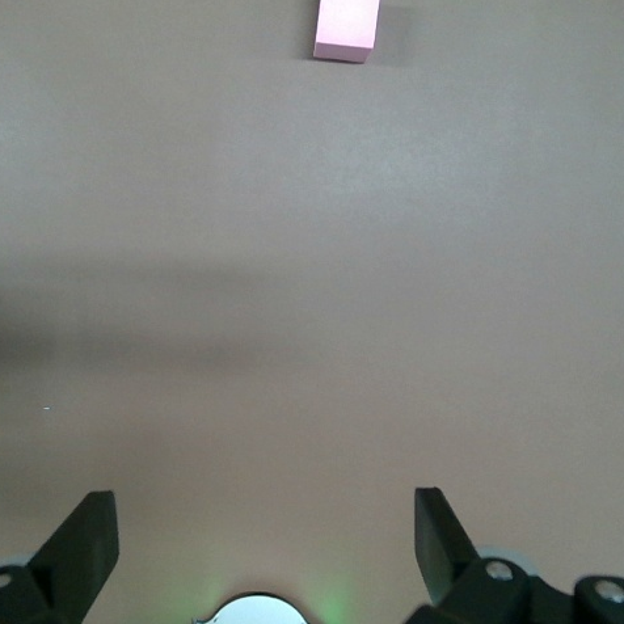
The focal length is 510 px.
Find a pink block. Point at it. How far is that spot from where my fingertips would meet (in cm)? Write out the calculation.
Where the fingertips would meet: pixel (267, 496), depth ≈ 16.4 cm
Pink block: pixel (345, 34), depth ≈ 50.7 cm
Forward = object depth - fingertip depth = 50.7 - 16.4 = 34.3 cm
Right of the fingertips ≈ 5.6 cm
Down from the fingertips ≈ -33.8 cm
Total distance = √(forward² + right² + down²) = √(34.3² + 5.6² + (-33.8)²) = 48.5 cm
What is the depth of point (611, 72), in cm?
57.0
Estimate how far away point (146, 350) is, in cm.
63.9
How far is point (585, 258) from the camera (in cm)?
61.7
